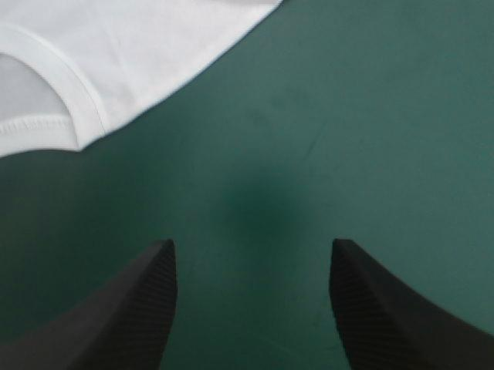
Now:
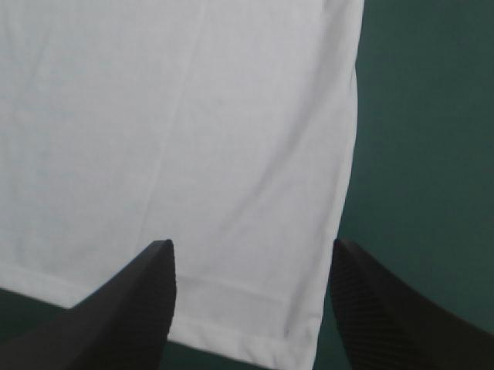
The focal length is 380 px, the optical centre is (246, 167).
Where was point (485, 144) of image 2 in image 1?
[445, 131]
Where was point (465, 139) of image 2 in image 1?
[426, 126]
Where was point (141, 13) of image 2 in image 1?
out of view
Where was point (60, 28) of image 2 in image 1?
out of view
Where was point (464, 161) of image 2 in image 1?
[425, 149]
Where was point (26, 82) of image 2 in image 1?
out of view
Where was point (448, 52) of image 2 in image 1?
[406, 36]
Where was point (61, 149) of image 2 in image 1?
out of view
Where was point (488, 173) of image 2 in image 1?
[450, 161]
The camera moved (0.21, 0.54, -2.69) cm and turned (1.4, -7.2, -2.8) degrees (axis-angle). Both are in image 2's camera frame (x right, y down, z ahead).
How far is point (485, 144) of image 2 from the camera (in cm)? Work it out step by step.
Same point in image 1: (445, 131)
Lens distortion: small
With the camera's turn undone = (445, 131) rotated by (-1.4, 7.2, 2.8) degrees = (512, 150)
Disparity in x = 512 - 485 = 27 px
Pixels from centre = 512 - 246 = 266 px
Depth = (focal length * move right - pixels from centre * move ahead) / disparity = (380 * 0.21 - 266 * (-2.69)) / 27 = (79.8 - (-715.54)) / 27 = 795.34 / 27 = 29.5 cm
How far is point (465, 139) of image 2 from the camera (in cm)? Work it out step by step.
Same point in image 1: (426, 126)
Lens distortion: small
With the camera's turn undone = (426, 126) rotated by (-1.4, 7.2, 2.8) degrees = (490, 143)
Disparity in x = 490 - 465 = 25 px
Pixels from centre = 490 - 246 = 244 px
Depth = (focal length * move right - pixels from centre * move ahead) / disparity = (380 * 0.21 - 244 * (-2.69)) / 25 = (79.8 - (-656.36)) / 25 = 736.16 / 25 = 29.4 cm
